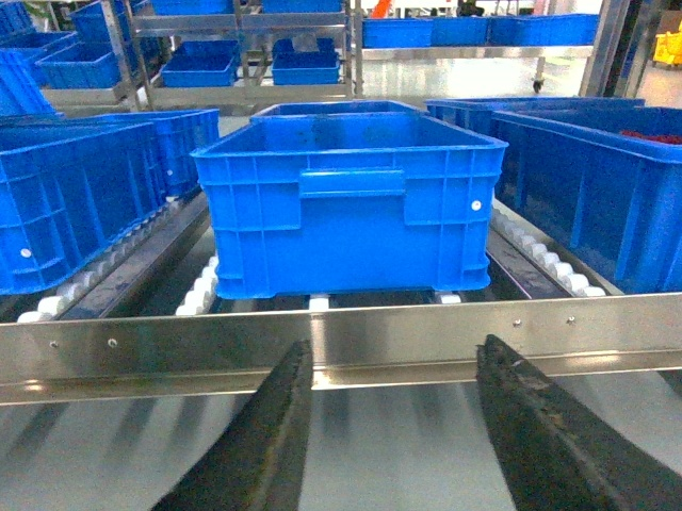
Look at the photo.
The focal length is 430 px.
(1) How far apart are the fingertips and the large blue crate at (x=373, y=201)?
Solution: 34.2 centimetres
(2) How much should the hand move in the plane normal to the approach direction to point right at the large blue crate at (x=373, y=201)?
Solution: 1.1 centimetres right and 9.2 centimetres down
